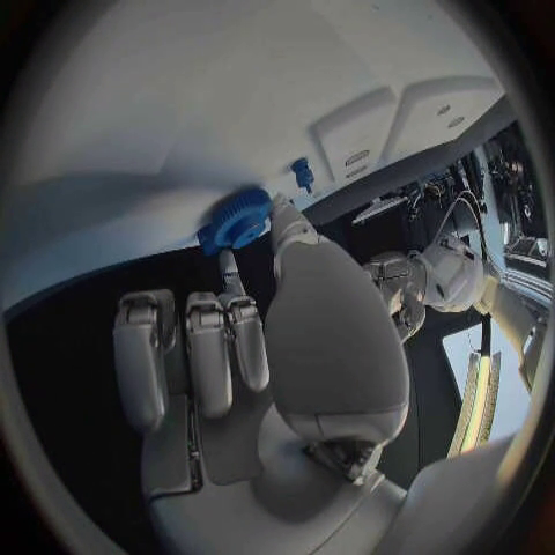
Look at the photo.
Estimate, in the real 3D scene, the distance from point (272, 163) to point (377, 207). Approximately 1544 millimetres.
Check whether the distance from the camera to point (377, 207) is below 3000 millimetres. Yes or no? yes
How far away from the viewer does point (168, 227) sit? Depth: 111 millimetres.
